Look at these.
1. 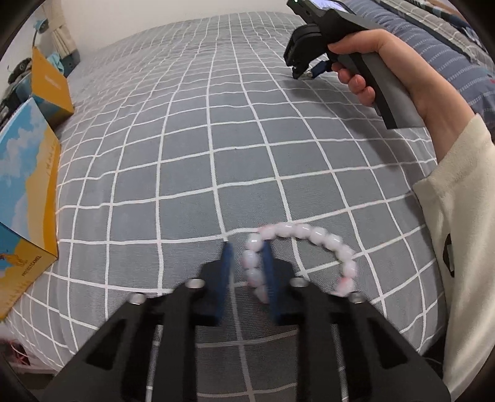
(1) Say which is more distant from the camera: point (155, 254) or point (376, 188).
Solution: point (376, 188)
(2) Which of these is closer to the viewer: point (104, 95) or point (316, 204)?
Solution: point (316, 204)
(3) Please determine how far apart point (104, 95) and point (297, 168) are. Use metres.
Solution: around 0.446 meters
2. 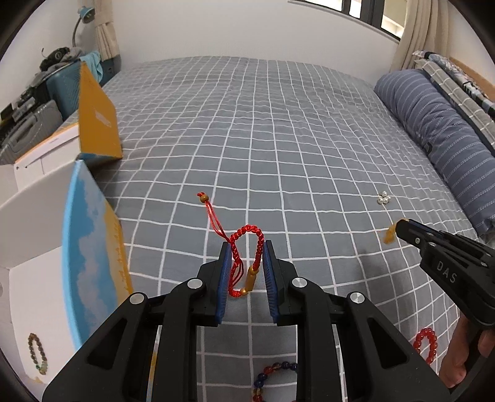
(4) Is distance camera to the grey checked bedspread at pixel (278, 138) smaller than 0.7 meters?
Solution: yes
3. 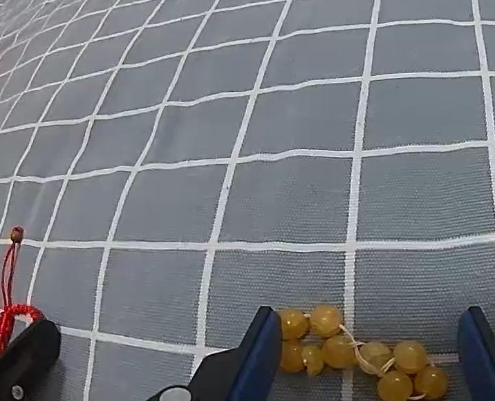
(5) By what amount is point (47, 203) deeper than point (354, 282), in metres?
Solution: around 0.079 meters
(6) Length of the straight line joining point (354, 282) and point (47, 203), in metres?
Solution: around 0.164 meters
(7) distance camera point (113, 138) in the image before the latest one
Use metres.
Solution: around 0.269 meters
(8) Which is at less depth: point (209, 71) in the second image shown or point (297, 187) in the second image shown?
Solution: point (297, 187) in the second image shown
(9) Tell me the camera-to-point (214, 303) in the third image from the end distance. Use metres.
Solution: around 0.070 meters
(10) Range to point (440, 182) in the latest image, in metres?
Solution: around 0.135 meters
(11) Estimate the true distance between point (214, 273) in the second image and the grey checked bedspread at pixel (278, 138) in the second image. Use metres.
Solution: around 0.364 meters
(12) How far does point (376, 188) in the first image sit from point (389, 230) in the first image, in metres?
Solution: around 0.042 meters
